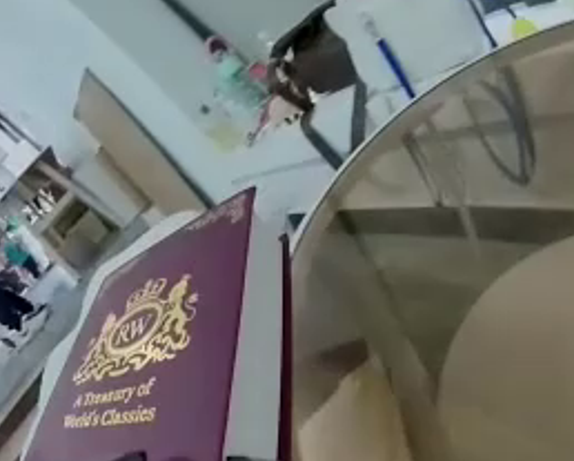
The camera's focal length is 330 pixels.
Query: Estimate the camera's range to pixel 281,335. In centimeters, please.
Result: 13.6
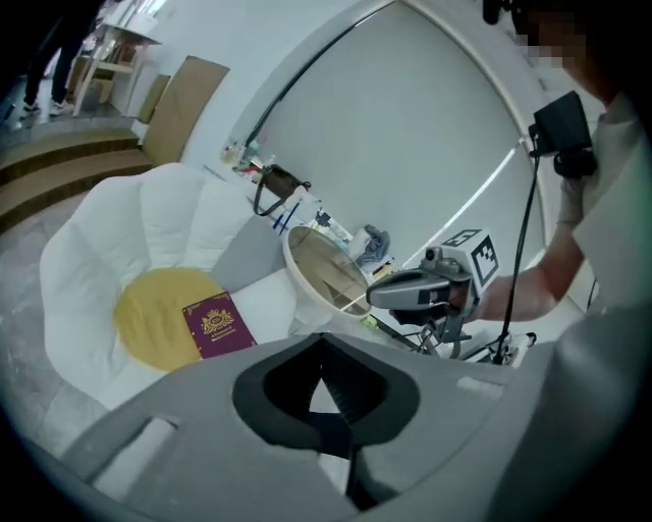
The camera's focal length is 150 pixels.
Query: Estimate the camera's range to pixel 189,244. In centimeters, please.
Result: 49.2
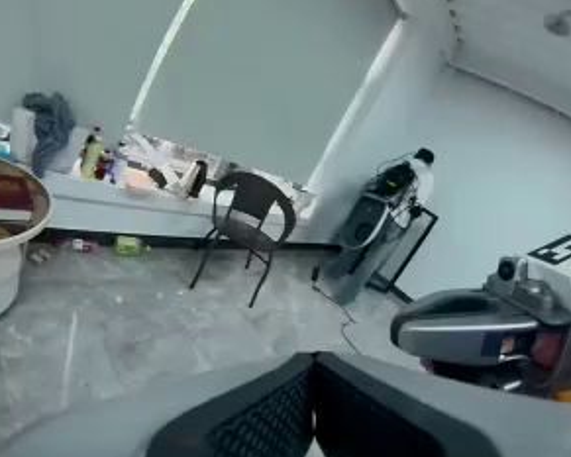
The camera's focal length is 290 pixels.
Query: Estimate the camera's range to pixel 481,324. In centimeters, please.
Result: 17.8
